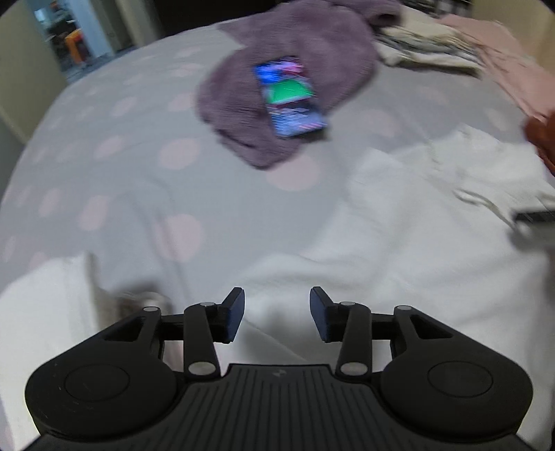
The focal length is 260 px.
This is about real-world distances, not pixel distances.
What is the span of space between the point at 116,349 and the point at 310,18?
54.1cm

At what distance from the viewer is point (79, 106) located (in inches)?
21.73

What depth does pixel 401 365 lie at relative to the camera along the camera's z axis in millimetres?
59

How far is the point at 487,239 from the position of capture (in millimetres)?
265

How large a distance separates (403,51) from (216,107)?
419 millimetres

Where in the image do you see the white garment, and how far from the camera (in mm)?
(398, 236), 284 mm

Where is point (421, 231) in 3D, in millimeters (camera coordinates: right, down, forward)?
(174, -1, 283)

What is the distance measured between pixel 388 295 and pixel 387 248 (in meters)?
0.055

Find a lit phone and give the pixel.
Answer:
[289,97]

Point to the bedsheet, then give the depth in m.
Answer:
(114, 180), 0.374 m

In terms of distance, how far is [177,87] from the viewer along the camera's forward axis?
476 millimetres

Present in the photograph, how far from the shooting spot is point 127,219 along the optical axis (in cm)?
33.7

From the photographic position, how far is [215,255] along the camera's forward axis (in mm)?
298

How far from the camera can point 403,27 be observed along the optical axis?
1.288 feet

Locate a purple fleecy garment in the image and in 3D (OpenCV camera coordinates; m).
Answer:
(298, 45), at (0.032, -0.310, 0.349)

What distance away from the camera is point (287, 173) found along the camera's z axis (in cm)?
33.9

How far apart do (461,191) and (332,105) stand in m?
0.236

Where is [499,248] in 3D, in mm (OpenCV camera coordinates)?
(300, 23, 256)

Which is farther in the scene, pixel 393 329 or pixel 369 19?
pixel 369 19

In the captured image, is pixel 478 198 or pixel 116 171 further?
pixel 116 171
